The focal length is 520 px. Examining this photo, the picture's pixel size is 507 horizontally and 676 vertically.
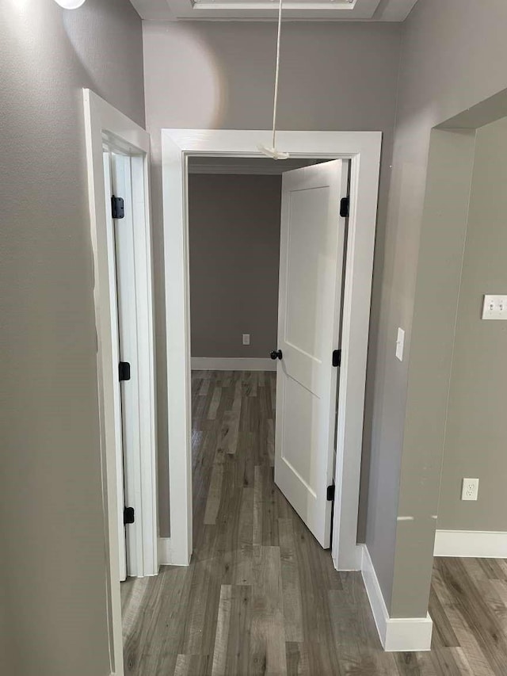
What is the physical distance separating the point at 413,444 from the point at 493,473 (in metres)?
0.93

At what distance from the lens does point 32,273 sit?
1.16m

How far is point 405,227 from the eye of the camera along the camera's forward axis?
206 centimetres

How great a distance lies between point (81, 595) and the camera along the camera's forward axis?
4.97 ft

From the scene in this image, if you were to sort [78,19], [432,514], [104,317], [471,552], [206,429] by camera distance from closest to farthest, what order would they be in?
[78,19] → [104,317] → [432,514] → [471,552] → [206,429]

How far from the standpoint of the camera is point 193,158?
190 inches

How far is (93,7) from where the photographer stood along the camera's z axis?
5.05 ft

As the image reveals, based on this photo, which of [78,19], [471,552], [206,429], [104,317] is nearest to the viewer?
[78,19]

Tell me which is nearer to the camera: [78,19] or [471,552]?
[78,19]

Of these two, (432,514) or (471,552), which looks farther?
(471,552)

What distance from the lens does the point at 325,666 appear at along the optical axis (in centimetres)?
209

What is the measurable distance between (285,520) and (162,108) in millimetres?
2352

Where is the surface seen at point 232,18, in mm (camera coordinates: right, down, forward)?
(-86, -1315, 2131)

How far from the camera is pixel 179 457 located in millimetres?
2564

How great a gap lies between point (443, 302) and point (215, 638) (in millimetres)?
1703

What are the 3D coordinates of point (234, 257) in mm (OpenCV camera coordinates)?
(-207, -898, 5750)

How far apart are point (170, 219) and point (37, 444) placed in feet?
4.49

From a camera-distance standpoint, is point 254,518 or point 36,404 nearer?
point 36,404

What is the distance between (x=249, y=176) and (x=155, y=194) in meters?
3.46

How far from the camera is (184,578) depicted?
102 inches

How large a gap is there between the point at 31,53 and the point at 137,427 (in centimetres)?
167

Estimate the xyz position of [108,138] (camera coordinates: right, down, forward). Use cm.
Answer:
(-51, -70, 181)

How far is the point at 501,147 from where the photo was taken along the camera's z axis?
2.31 meters
